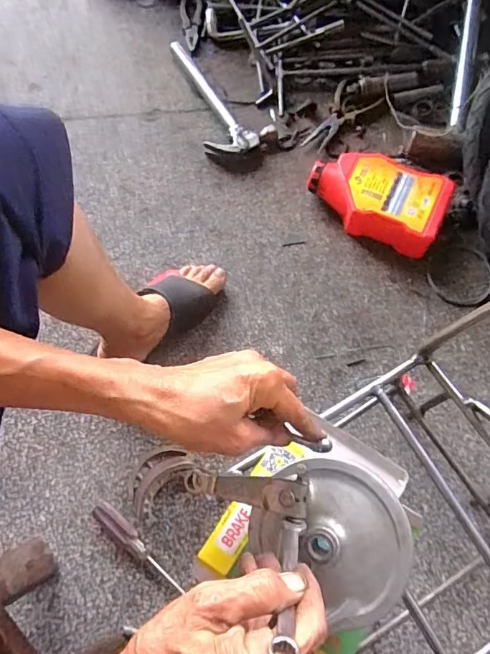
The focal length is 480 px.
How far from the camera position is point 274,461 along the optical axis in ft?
1.45

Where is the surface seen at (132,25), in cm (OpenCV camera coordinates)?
(-22.5, -60.0, 97.4)

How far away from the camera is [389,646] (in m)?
0.57

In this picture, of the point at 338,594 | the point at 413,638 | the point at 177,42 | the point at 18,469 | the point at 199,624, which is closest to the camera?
the point at 199,624

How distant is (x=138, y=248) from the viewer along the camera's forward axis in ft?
2.57

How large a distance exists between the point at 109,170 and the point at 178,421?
667 mm

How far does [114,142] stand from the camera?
2.828 ft

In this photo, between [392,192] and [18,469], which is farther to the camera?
[392,192]

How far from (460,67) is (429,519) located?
2.547 feet

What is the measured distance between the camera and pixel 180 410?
0.964ft

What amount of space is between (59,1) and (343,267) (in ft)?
2.77

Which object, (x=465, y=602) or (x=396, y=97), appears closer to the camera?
(x=465, y=602)

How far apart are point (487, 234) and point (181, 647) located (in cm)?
63.0

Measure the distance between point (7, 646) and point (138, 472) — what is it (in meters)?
0.24

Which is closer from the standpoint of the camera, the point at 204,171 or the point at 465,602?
the point at 465,602

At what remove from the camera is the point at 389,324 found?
2.377 feet

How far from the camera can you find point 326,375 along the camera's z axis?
2.286ft

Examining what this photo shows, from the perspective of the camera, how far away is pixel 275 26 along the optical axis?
89.2cm

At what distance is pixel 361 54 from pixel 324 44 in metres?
0.07

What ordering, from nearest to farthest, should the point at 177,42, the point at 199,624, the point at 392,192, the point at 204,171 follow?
the point at 199,624, the point at 392,192, the point at 204,171, the point at 177,42

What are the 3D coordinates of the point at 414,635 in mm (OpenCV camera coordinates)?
(209, 381, 577)

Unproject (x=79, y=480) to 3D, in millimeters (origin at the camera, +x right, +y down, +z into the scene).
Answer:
(-226, 211, 650)

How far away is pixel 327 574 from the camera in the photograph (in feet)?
1.19
